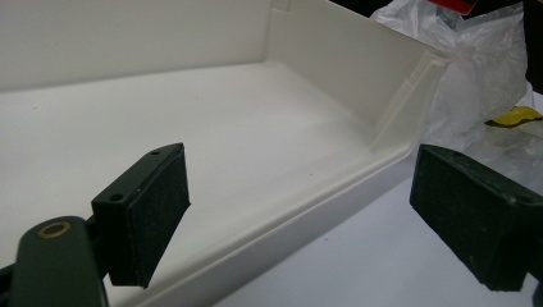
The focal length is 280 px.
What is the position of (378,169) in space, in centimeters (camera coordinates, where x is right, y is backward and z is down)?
(6.6, -17.2, 1.0)

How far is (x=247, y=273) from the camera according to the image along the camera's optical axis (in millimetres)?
135

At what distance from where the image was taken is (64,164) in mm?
154

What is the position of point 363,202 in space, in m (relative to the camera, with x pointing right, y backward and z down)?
(0.060, -0.183, 0.032)

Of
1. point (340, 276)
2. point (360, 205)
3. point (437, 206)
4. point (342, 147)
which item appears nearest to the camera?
point (437, 206)

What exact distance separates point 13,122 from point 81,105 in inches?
1.51

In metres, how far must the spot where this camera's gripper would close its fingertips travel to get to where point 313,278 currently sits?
0.067

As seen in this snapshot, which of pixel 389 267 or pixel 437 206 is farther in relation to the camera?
pixel 389 267

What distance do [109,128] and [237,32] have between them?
16.3cm

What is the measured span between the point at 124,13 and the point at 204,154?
13.2 cm

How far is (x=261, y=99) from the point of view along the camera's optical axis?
0.254m

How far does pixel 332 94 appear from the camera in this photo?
10.72 inches

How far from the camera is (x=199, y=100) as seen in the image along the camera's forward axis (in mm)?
232

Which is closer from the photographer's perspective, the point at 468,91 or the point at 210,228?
the point at 210,228

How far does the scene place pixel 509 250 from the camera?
6.9 cm

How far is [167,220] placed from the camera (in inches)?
3.15

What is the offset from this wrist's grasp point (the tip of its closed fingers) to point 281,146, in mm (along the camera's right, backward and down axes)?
(-3, -96, -7)

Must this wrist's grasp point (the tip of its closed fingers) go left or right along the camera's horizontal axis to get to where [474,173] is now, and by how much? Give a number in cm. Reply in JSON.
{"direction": "right", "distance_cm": 4.8}

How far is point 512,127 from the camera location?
0.857ft

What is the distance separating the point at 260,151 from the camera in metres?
0.199

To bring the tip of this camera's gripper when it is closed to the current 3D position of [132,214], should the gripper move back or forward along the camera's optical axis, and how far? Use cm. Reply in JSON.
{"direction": "back", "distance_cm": 4.8}

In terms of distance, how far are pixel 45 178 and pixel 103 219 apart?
114mm

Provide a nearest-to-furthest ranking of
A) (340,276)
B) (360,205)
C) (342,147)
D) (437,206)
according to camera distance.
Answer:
1. (437,206)
2. (340,276)
3. (360,205)
4. (342,147)

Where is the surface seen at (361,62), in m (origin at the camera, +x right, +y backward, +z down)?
(0.079, -0.242, -0.080)

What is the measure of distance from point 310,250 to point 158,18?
0.711 feet

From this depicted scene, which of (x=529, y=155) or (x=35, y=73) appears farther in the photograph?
(x=529, y=155)

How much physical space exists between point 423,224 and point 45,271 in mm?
191
